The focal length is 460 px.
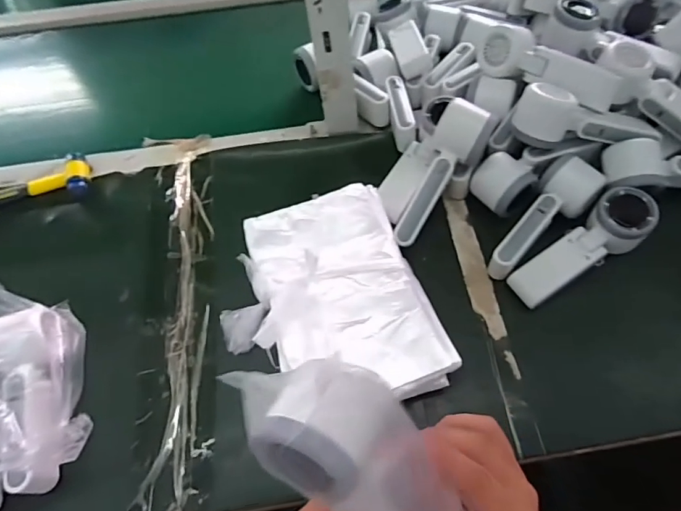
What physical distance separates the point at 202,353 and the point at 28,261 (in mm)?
244

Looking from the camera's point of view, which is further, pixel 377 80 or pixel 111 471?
pixel 377 80

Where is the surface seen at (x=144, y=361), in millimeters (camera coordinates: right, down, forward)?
(-196, 108, 484)

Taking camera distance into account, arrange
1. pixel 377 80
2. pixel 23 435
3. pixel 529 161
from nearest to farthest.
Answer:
pixel 23 435 < pixel 529 161 < pixel 377 80

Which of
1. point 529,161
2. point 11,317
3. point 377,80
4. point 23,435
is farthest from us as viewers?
point 377,80

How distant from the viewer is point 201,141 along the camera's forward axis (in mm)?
624

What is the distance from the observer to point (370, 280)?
17.53 inches

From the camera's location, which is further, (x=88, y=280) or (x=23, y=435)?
(x=88, y=280)

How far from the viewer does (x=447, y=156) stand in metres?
0.483

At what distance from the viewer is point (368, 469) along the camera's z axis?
244 millimetres

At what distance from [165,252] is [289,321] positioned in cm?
20.8

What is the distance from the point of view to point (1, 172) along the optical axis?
637mm

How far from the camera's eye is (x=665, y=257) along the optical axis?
1.638 ft

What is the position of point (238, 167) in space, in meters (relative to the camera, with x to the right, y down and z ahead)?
(-0.121, -0.107, 0.576)

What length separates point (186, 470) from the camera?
422 mm

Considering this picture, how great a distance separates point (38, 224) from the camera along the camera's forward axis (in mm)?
575

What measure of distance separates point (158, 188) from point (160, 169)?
0.030 meters

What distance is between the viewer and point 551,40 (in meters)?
0.569

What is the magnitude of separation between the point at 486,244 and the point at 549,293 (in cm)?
8.7

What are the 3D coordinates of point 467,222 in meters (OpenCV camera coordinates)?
(0.148, -0.039, 0.526)

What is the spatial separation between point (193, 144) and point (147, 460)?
0.384 meters

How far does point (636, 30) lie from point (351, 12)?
1.251 ft
